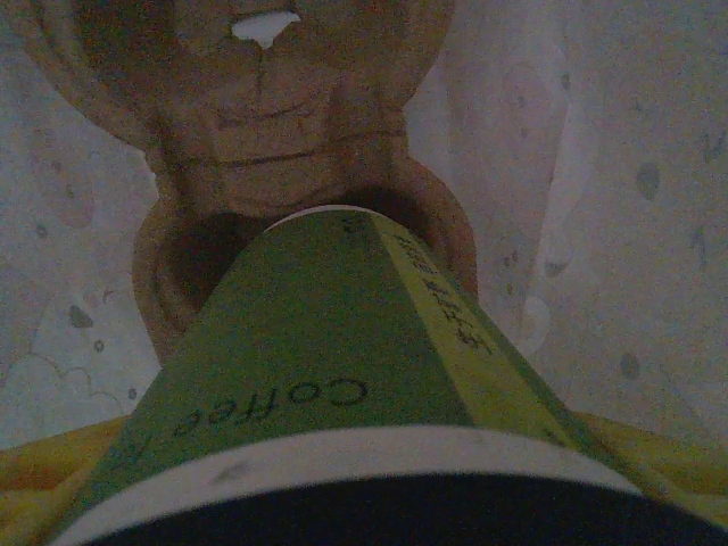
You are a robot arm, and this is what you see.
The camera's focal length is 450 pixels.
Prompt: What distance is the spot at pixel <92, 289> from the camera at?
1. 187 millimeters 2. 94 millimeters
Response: 1

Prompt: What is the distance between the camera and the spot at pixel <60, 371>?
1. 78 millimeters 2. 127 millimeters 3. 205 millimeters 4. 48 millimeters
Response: 3

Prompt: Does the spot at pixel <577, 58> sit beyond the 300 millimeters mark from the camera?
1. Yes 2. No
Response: 2

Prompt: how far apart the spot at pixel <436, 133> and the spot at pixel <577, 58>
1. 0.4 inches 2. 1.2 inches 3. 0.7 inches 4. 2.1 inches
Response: 4

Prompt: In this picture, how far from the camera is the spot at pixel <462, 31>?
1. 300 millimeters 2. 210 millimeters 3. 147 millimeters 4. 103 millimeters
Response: 3

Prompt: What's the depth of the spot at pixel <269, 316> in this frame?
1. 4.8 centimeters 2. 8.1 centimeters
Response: 2

